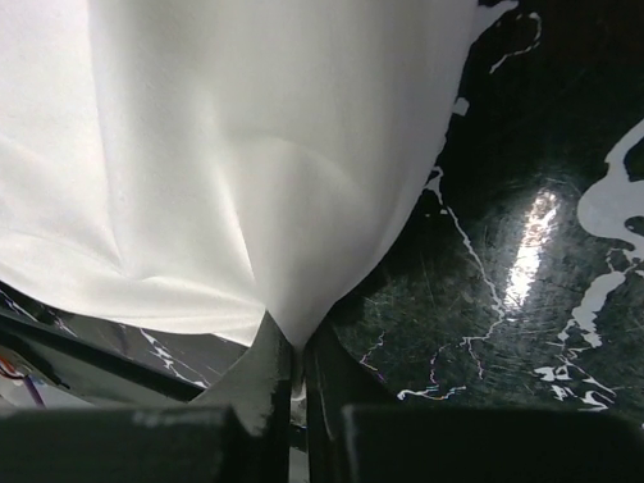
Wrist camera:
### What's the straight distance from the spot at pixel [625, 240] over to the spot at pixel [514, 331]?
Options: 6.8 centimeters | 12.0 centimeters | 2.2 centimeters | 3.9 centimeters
3.9 centimeters

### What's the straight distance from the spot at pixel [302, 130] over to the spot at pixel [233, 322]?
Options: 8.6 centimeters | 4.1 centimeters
8.6 centimeters

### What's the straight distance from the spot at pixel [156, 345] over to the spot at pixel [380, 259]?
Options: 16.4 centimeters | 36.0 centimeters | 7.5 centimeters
16.4 centimeters

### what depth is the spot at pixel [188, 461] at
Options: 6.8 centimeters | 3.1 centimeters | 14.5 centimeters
3.1 centimeters

